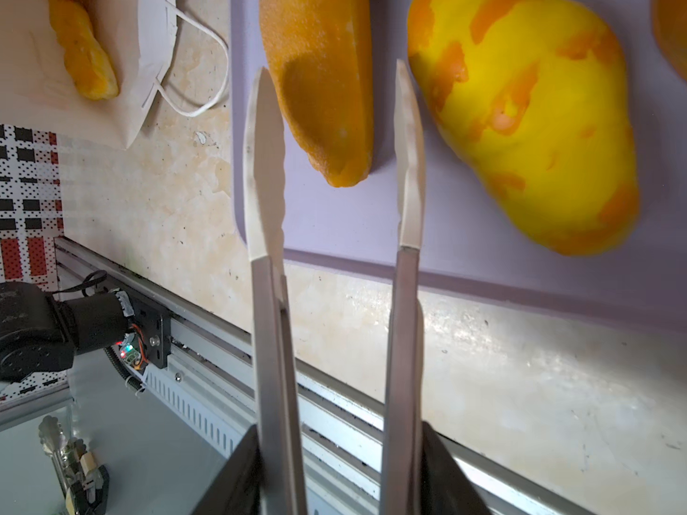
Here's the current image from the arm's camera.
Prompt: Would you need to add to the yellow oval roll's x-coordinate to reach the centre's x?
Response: no

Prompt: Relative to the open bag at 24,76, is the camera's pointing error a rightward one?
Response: yes

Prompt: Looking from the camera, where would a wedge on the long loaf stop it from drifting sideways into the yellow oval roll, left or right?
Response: right

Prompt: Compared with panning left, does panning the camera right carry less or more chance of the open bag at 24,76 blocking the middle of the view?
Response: less

